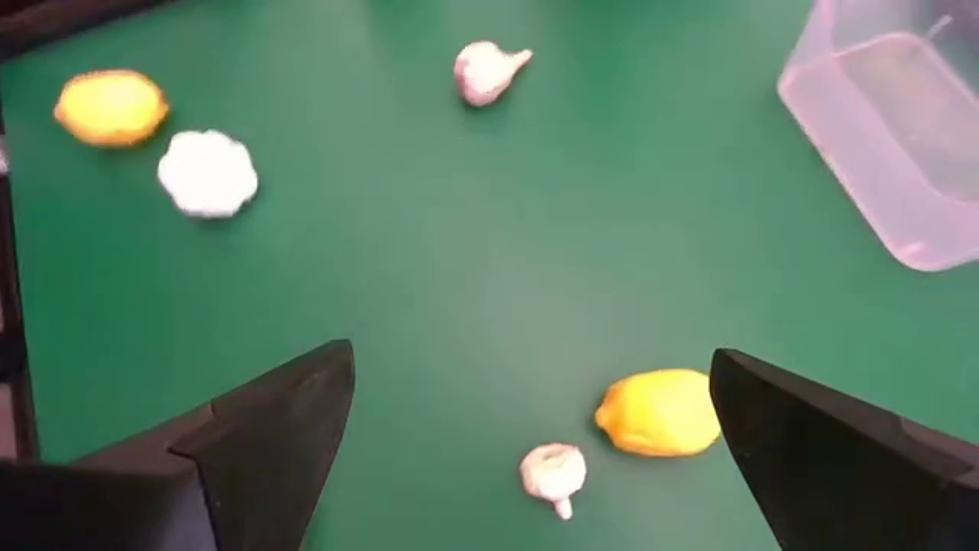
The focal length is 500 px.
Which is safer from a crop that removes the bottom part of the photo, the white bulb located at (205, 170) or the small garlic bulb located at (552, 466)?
the white bulb

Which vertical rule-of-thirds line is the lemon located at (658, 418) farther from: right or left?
left

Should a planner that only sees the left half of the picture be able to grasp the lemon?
no

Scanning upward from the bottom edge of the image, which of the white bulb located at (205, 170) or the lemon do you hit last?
the white bulb

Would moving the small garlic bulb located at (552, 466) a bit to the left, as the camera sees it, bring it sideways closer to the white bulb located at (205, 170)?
yes

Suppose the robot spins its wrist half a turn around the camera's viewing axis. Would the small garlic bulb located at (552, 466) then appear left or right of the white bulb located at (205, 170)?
left

